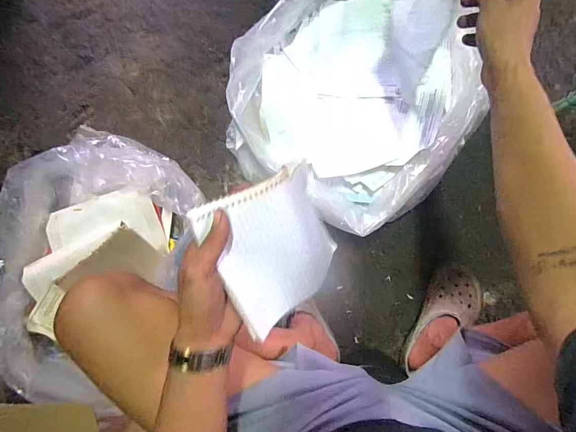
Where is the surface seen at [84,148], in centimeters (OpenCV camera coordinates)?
(-46.4, -15.6, 83.1)

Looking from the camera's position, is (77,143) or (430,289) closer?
(430,289)

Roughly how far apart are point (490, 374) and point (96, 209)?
0.86 metres

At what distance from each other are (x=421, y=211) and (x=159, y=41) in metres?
0.82

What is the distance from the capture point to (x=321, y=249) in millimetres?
442

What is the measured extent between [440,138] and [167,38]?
764mm

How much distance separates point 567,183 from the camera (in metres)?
0.29

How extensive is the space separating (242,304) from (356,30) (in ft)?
2.17

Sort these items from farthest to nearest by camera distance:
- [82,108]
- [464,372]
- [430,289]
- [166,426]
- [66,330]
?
[82,108], [430,289], [464,372], [66,330], [166,426]

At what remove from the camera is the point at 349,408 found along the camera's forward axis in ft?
1.49

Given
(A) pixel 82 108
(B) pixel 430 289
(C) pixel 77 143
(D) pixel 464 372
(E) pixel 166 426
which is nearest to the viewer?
(E) pixel 166 426

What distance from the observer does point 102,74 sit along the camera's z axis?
971mm

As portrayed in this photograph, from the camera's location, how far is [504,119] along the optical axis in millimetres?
341

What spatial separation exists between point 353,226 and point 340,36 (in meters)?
0.42

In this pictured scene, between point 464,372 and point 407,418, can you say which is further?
point 464,372

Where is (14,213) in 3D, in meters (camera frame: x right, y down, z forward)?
(-0.590, -0.005, 0.794)

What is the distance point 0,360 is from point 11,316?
96mm

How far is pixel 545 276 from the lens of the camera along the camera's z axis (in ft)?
0.95

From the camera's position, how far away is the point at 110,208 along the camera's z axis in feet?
2.74

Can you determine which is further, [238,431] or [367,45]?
[367,45]

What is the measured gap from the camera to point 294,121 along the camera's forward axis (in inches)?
30.11

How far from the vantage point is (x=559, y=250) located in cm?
28.6

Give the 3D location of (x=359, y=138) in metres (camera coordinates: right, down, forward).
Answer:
(0.153, -0.162, 0.714)
